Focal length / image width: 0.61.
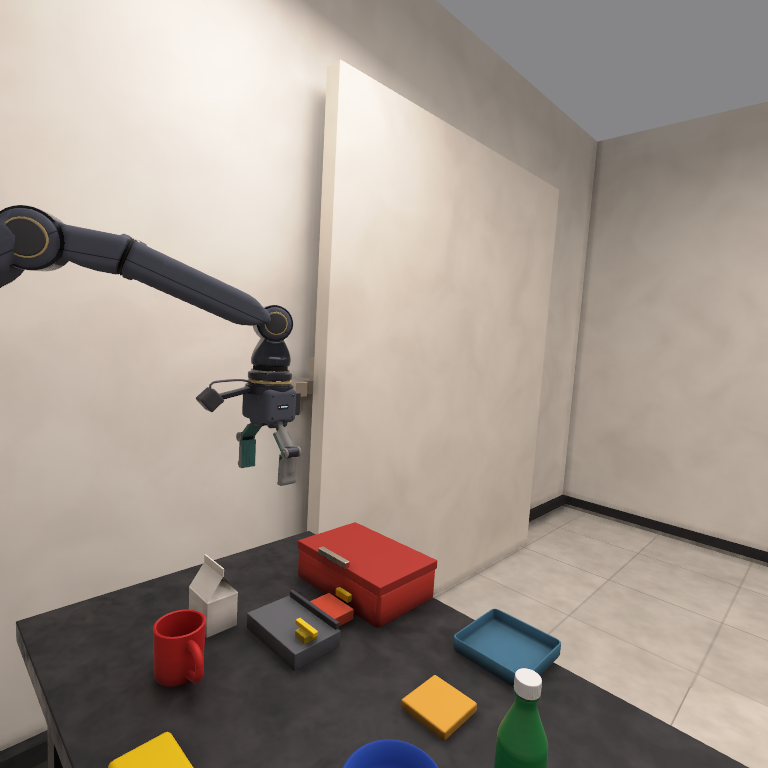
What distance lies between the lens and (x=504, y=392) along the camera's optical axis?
2556 mm

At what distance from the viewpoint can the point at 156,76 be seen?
132.9cm

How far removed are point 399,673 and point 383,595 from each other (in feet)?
0.42

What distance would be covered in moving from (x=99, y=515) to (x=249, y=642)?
82.8 centimetres

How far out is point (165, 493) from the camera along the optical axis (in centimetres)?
147.8

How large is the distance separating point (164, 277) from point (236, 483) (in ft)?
3.85

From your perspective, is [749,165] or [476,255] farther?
[749,165]

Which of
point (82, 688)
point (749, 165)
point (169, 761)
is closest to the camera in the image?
point (169, 761)

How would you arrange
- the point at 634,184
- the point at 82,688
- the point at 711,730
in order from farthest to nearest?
the point at 634,184
the point at 711,730
the point at 82,688

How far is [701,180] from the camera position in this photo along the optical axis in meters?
2.99

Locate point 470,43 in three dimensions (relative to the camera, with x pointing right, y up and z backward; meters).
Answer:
(0.415, 1.634, -2.285)

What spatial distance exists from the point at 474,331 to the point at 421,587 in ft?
5.16

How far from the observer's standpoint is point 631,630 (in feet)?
6.88

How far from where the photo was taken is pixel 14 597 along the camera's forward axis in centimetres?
122.9

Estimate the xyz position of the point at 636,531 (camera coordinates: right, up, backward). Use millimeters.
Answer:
(1723, -1007, -3250)

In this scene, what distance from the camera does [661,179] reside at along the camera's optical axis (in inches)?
123.65

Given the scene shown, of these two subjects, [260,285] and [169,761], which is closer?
[169,761]

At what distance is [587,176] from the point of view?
336.5cm

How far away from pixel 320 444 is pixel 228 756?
1.16 m

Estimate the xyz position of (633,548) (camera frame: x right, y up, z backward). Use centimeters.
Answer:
(155.5, -102.5, -296.8)

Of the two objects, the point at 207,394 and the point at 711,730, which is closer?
the point at 207,394

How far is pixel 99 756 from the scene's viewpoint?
0.55 metres

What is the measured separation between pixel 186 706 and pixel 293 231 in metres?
1.45
